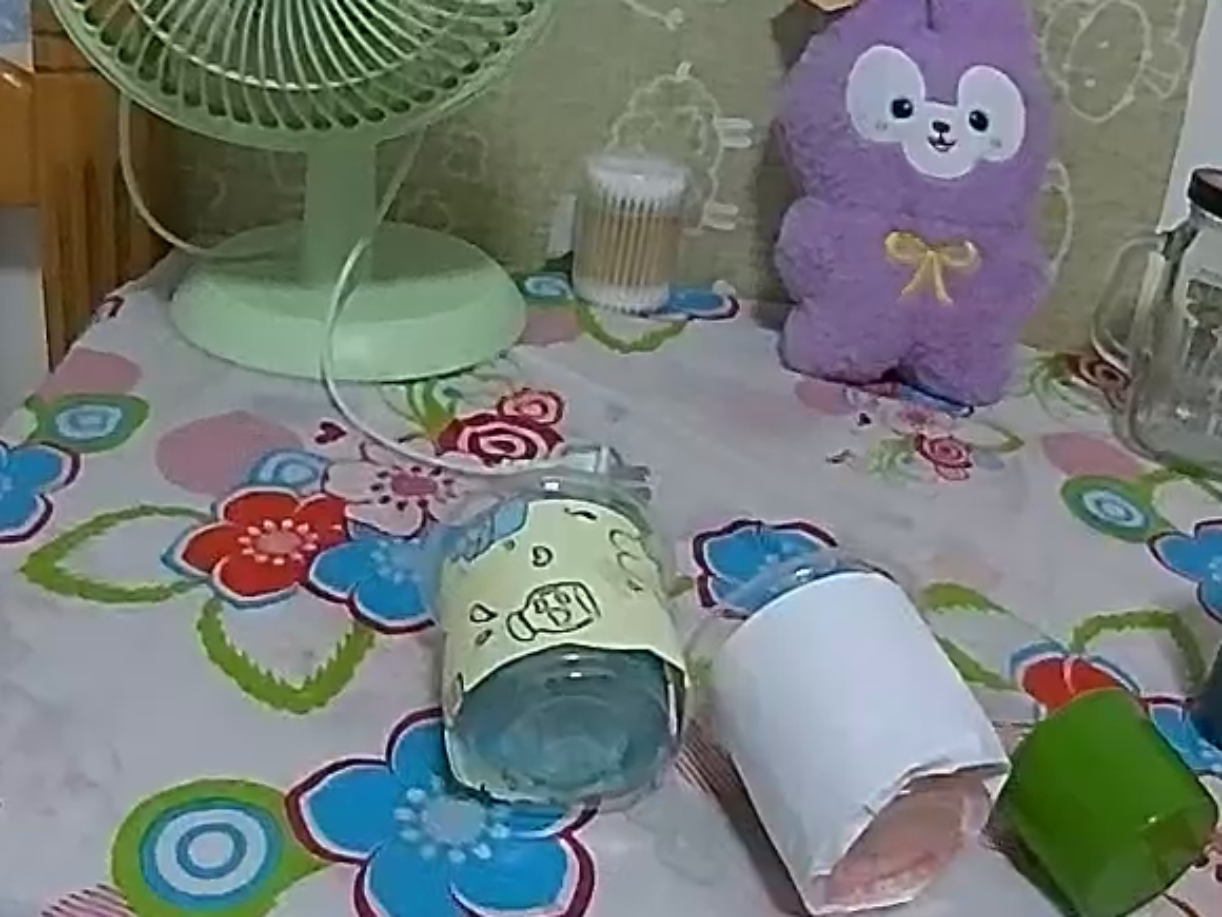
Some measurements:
- Can you tell me whether the purple plush near <913, 112> or the white-wrapped cup near <866, 759> is smaller in real life?
- the white-wrapped cup
- Suppose the white-wrapped cup near <866, 759> doesn't move. Would the purple plush near <913, 112> have to travel farther from the camera or closer to the camera to reach it?
- closer
- To reach the white-wrapped cup near <866, 759>, which vertical direction in the picture must the purple plush near <913, 112> travel?
- down
